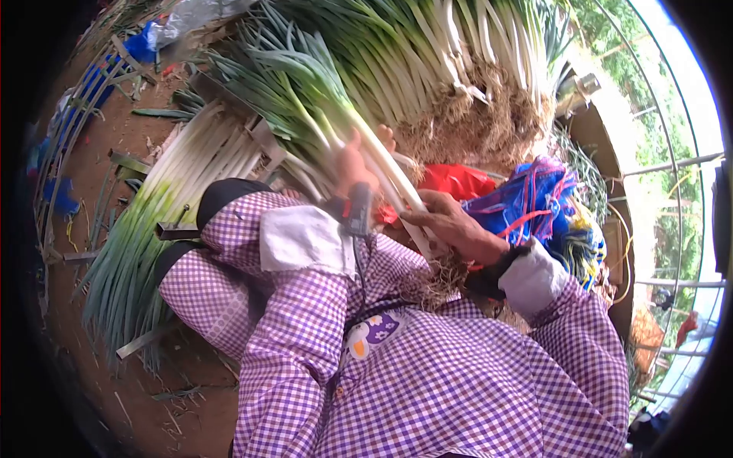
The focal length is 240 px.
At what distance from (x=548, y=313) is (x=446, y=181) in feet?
1.990

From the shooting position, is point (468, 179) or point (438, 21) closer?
point (438, 21)

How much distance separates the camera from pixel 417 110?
2.000 feet

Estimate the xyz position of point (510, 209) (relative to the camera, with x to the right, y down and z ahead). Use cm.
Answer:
(39.6, -3.2, 59.9)

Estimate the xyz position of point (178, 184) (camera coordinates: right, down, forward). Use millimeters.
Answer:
(-535, -101, 472)

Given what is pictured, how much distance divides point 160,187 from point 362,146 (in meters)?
0.590

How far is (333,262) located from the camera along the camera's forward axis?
0.943 ft

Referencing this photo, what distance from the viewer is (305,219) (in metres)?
0.273

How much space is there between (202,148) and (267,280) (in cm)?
45.3

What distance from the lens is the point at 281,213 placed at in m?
0.273

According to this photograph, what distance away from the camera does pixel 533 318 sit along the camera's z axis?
11.26 inches

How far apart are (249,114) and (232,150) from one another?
4.06 inches

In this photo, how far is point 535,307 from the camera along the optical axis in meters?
0.274

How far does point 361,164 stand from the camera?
37.4 cm

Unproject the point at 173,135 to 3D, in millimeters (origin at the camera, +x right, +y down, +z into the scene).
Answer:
(-780, -335, 620)

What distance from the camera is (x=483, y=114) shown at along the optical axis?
557mm

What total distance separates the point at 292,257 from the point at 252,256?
2.68 inches

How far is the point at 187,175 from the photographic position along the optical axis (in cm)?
47.9

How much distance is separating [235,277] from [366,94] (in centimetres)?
63.6
